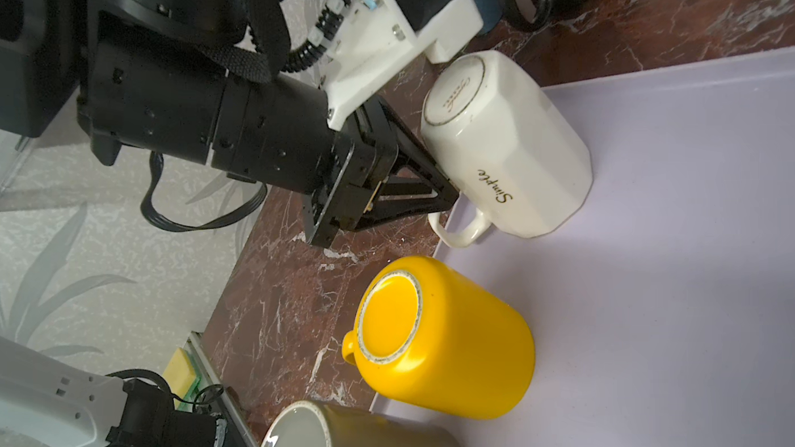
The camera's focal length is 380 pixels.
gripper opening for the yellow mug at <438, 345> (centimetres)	7.3
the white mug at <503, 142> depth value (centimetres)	22.4
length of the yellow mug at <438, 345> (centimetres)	11.7
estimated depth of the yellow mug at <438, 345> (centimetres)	19.5
